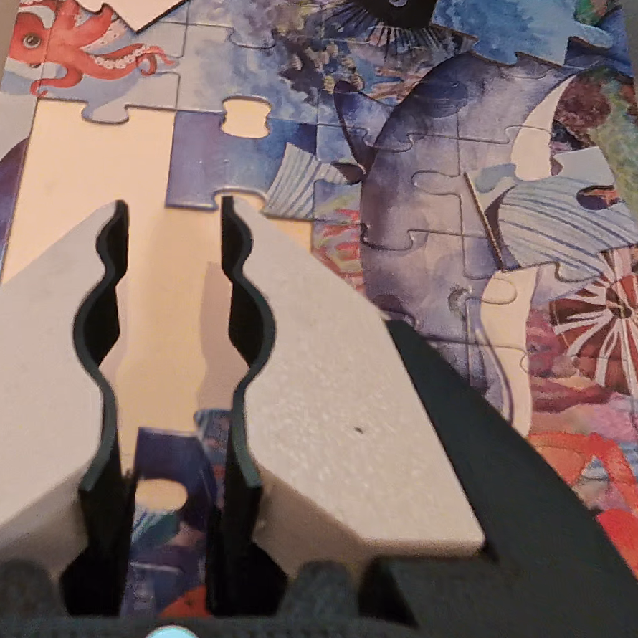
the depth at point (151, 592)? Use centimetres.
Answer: 15.1 cm
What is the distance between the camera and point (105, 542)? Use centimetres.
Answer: 15.0 cm
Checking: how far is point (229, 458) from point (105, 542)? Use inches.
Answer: 3.7 in
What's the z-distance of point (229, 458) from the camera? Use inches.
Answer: 3.1 in
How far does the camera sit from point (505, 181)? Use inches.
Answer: 8.1 in
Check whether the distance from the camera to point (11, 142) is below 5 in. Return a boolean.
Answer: false
